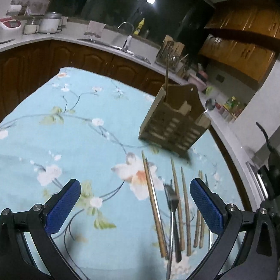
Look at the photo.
**Estimate the distance that separates the spot at pixel x=82, y=198 and the tablecloth located at x=33, y=133. [mm] Answer in JSON.**
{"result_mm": 162}

**The spot at pixel x=149, y=88: less than 610 mm from camera? Answer in JSON.**
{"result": false}

**If you stretched a string from the spot at pixel x=36, y=190 straight to the spot at pixel x=138, y=68, how long would it be? [mm] Answer in JSON.**
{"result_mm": 1258}

**dist the spot at pixel x=177, y=122 to the spot at pixel x=189, y=214? [mm] Answer in JSON.**
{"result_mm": 213}

**If I'm looking through this camera, how far away is the tablecloth located at x=33, y=133? [mm] Answer in JSON.**
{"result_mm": 201}

**Give the 3D distance separating the spot at pixel x=135, y=212 and the spot at pixel x=149, y=88. [mm] Answer in JSON.**
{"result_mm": 1269}

**How far away from the viewer does the spot at pixel x=82, y=198 sit? [mm] Answer in JSON.**
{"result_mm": 176}

